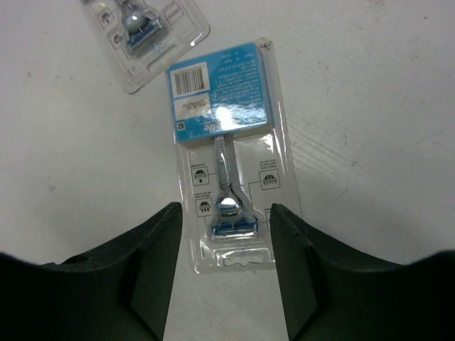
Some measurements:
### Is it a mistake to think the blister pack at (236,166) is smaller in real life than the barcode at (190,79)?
yes

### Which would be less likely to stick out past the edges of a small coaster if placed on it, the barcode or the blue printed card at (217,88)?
the barcode

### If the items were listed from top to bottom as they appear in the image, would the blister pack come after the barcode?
yes

